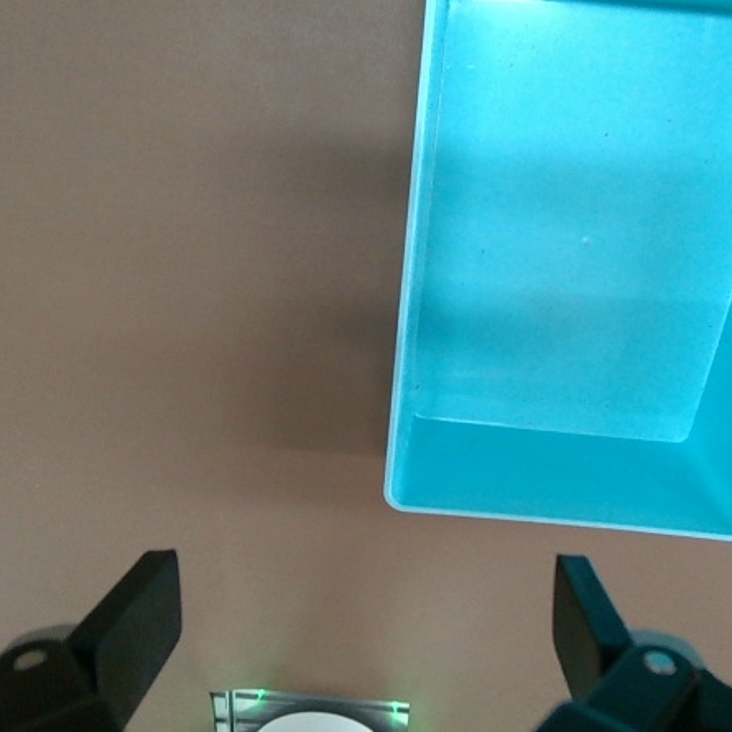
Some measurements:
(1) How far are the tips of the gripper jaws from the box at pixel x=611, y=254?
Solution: It measures 32.9 centimetres.
